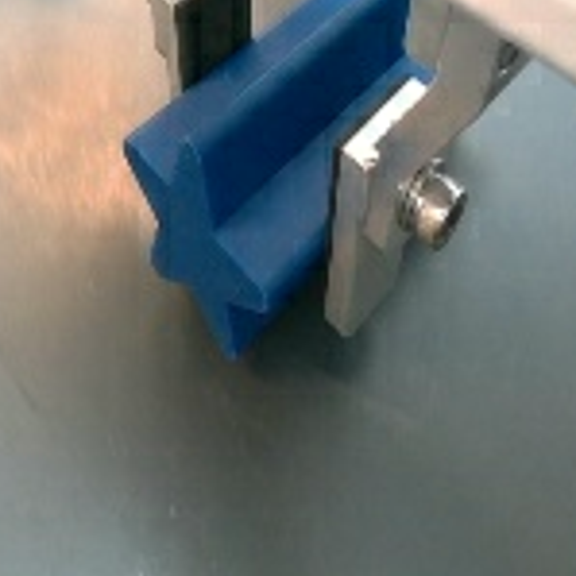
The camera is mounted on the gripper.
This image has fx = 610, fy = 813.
- If I drew a straight line from pixel (315, 175) to pixel (373, 164), how long would it be, in cm? Reply in plain English.
- Close to 2.9 cm.
- Let me check the distance from pixel (48, 160) to pixel (380, 21). Report lengths in cm. Reply in plain English.
- ~9.6 cm
- Distance from camera: which is greater, pixel (253, 485) or pixel (473, 280)? Reply in plain English.
- I'd go with pixel (473, 280).
